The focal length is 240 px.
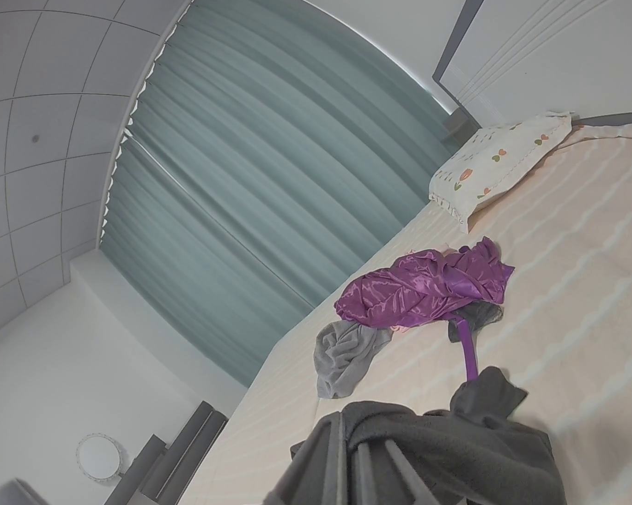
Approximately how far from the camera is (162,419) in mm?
2055

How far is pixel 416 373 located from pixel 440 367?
1.99 inches

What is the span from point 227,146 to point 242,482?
1962 millimetres

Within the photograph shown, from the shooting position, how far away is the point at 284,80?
1.480m

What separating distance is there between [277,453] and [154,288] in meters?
2.726

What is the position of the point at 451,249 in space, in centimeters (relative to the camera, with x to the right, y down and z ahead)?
(29.4, -1.3, 47.7)

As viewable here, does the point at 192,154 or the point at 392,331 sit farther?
the point at 192,154

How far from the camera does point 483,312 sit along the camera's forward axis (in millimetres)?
305

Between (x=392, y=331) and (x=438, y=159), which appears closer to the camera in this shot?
(x=392, y=331)

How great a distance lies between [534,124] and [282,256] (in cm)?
171.3

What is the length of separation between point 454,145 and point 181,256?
96.03 inches

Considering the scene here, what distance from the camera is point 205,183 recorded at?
1.887 m

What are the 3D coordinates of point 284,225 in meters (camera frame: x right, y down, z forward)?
(-0.234, -0.207, 1.815)

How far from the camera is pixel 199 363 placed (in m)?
2.542

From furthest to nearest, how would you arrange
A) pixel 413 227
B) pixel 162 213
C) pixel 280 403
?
pixel 162 213, pixel 413 227, pixel 280 403

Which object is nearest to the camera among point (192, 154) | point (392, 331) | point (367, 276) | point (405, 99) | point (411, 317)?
point (411, 317)

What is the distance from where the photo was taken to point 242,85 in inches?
61.30

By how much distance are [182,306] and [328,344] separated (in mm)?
2510

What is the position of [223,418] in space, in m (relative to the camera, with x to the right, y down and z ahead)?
(-1.110, 1.834, 2.246)

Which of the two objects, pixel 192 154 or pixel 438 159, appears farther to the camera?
pixel 192 154

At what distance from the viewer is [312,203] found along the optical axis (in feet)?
5.590

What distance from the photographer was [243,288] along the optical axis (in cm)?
212.4

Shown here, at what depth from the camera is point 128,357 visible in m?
2.302
